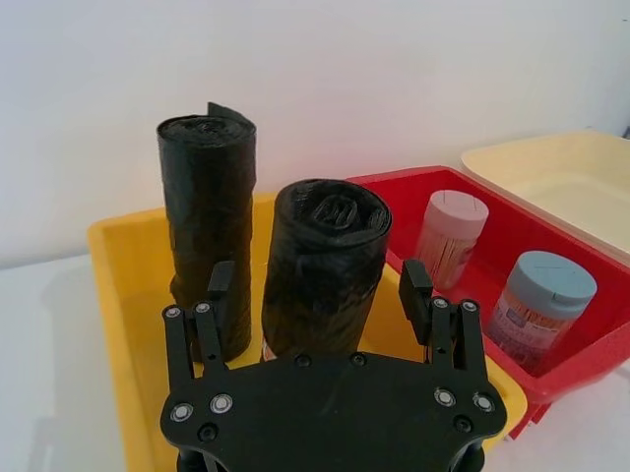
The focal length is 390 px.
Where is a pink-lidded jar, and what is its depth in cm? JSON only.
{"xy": [456, 215], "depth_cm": 34.8}
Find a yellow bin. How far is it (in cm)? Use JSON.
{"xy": [130, 250], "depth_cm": 32.0}
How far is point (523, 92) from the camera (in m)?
0.547
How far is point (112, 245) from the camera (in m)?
0.310
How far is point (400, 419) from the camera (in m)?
0.109
